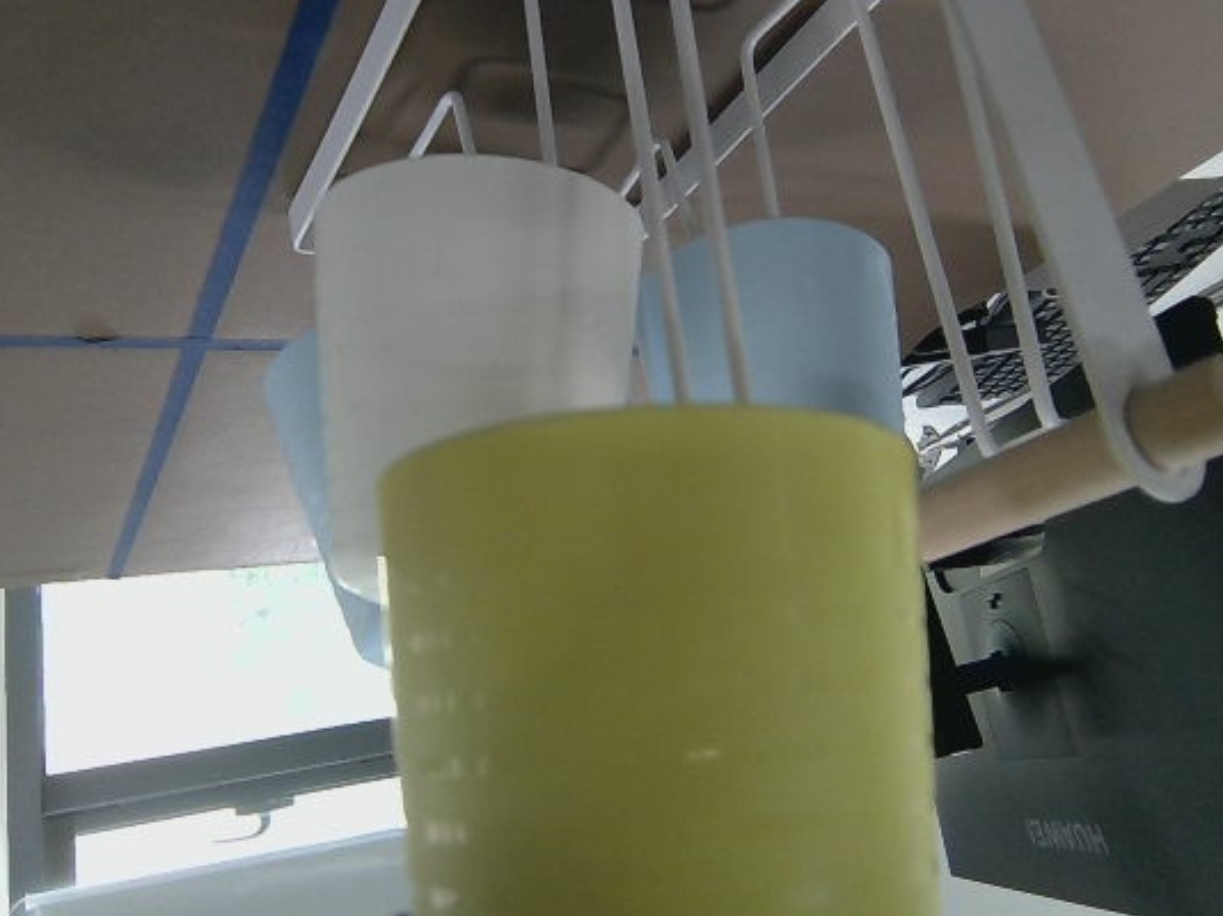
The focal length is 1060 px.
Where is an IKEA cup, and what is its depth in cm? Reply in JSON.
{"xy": [660, 653], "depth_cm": 10.5}
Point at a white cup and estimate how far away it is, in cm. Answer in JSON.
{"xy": [477, 275], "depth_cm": 20.2}
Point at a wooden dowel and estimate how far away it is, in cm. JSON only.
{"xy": [1201, 413], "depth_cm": 15.1}
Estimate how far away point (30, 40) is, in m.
0.269
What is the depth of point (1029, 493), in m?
0.175
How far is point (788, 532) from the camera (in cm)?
11.0
